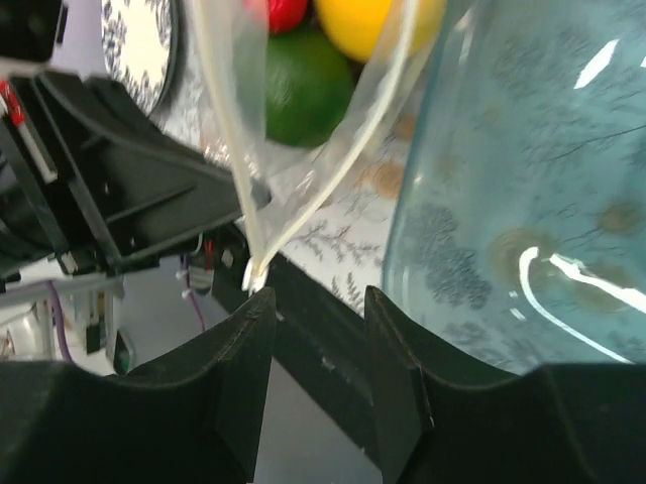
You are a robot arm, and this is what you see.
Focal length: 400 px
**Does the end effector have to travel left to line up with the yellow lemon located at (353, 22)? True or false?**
False

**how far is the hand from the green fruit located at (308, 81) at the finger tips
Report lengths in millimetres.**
Roughly 102 mm

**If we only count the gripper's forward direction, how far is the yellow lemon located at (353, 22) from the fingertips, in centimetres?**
Roughly 10.8 cm

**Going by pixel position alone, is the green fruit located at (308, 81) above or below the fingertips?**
Above

